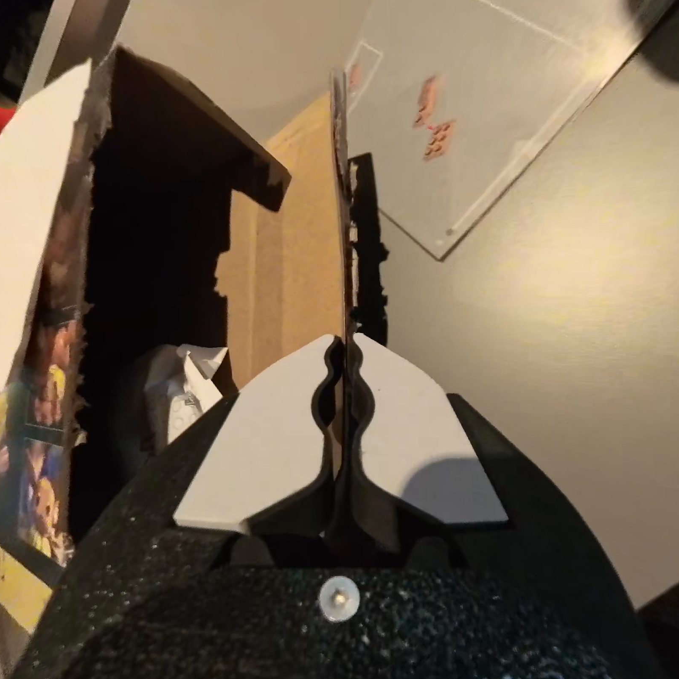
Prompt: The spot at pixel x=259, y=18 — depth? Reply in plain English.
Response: Around 25.7 centimeters.

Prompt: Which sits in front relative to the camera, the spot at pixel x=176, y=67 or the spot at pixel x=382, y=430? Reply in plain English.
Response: That's the spot at pixel x=382, y=430.

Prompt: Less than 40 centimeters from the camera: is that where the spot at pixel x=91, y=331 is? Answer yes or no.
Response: Yes.

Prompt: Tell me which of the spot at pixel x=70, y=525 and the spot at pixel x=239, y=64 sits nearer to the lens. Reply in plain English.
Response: The spot at pixel x=70, y=525 is the nearer one.

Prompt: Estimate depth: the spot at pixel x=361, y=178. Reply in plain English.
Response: 19.8 centimeters, roughly.

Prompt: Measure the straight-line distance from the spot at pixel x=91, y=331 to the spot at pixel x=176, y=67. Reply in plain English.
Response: It comes to 22.8 centimeters.

